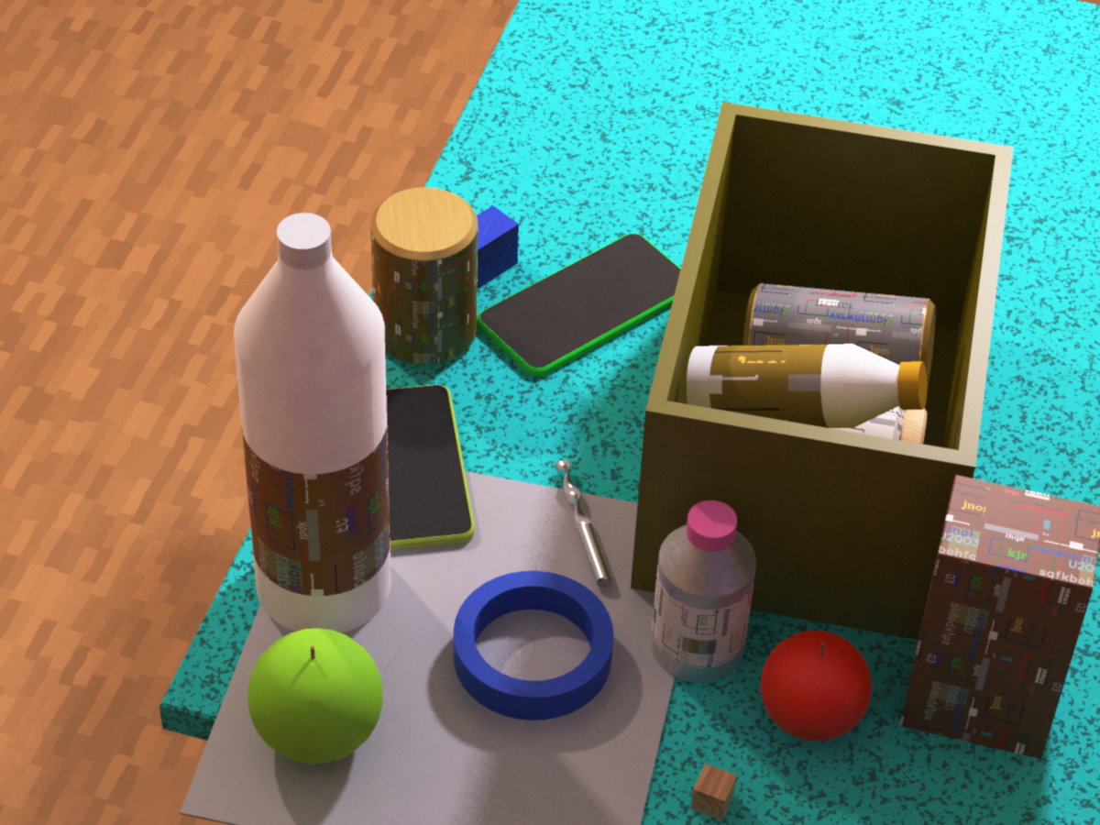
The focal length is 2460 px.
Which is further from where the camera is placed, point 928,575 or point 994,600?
point 928,575

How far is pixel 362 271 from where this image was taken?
2.981m

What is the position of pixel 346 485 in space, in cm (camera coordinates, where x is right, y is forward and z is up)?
(-12.2, 147.9, -4.4)

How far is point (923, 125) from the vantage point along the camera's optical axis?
1947mm

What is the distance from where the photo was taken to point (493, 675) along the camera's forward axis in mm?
1529

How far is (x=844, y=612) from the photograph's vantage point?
1.585 m

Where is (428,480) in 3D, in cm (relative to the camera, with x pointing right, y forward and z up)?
(-8.2, 165.9, -4.6)

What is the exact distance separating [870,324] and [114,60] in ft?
6.070

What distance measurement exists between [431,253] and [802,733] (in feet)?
1.372

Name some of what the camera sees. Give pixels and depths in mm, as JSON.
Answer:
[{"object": "cube", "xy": [713, 792], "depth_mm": 1480}, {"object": "can", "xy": [425, 274], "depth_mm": 1678}]

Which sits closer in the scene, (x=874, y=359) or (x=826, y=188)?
(x=874, y=359)

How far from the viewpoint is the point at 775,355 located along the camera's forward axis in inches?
61.02

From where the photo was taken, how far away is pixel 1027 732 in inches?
59.61

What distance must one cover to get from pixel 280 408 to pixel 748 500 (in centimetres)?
30.3

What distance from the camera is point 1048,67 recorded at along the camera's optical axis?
2.002 m

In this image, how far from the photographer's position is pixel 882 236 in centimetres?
173.3

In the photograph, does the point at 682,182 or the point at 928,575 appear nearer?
the point at 928,575

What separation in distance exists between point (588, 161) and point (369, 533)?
0.485m
